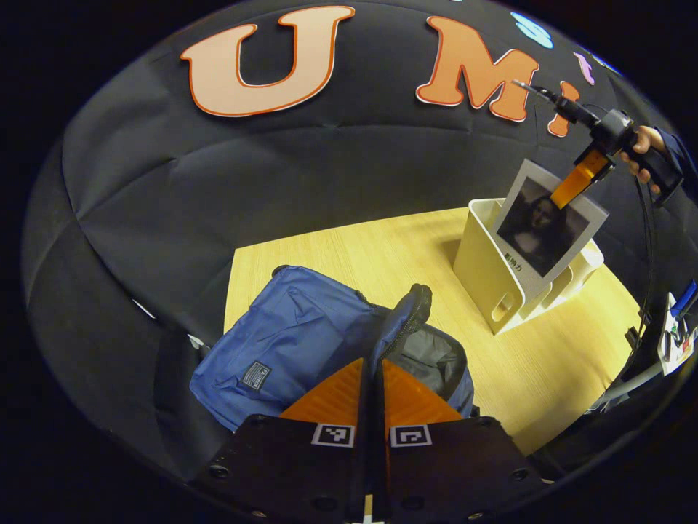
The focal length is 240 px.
I need to know which of the surface at (284, 311) and the surface at (197, 208) is farther from the camera.
Answer:
The surface at (197, 208)
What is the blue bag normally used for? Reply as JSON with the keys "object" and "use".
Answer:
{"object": "blue bag", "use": "carrying belongings"}
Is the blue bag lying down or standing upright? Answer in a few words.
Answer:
Lying down.
If I'm looking through this camera, how far away is the table located at (542, 364) in m?
Answer:
Roughly 0.317 m
whats closer to the camera the surface at (498, 161) or the surface at (222, 118)
Answer:
The surface at (222, 118)
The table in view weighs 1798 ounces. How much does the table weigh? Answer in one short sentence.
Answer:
The table weighs 1798 ounces.
What's the camera's distance to the blue schoolbag located at (288, 342) in m?
Answer:
Roughly 0.318 m
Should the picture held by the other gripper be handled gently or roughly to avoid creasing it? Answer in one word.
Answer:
Gently
